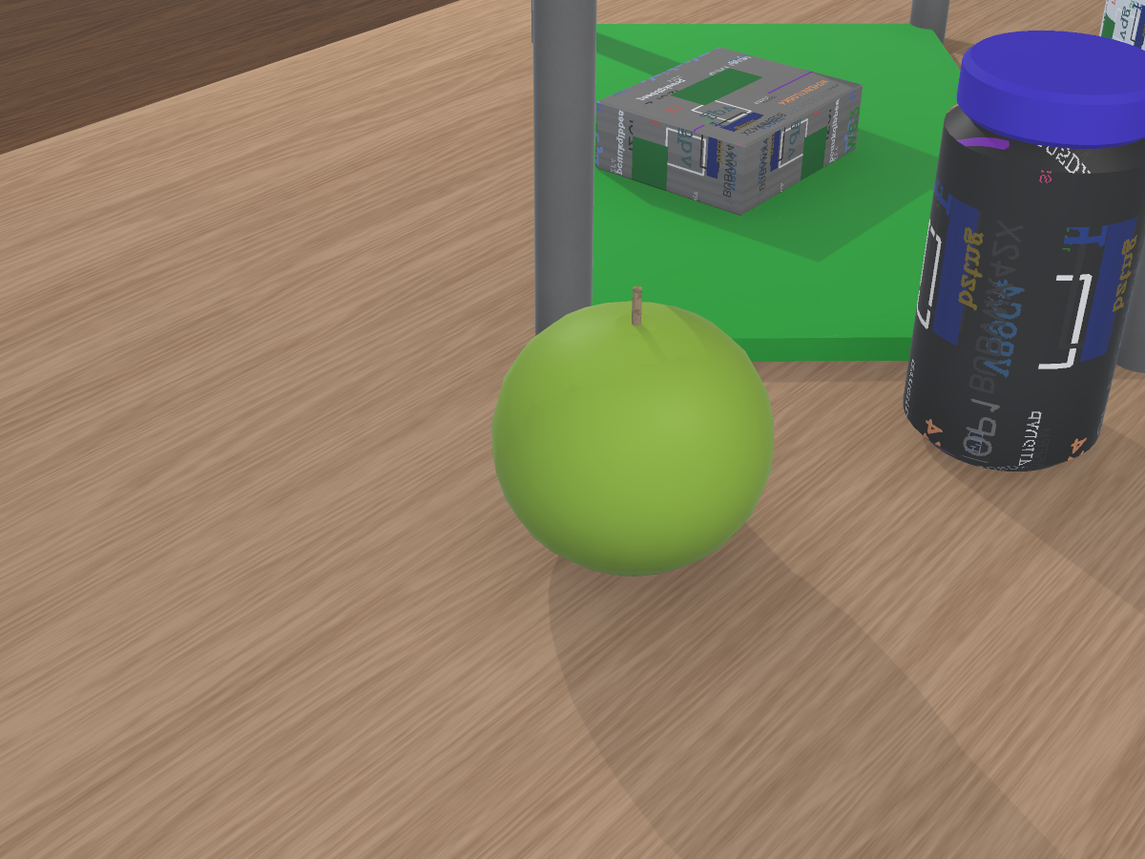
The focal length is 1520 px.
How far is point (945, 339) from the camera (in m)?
0.448
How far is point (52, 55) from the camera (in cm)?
276.4
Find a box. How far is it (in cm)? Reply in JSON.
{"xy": [727, 128], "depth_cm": 59.1}
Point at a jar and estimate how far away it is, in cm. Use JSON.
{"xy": [1030, 249], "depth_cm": 41.8}
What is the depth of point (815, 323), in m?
0.522
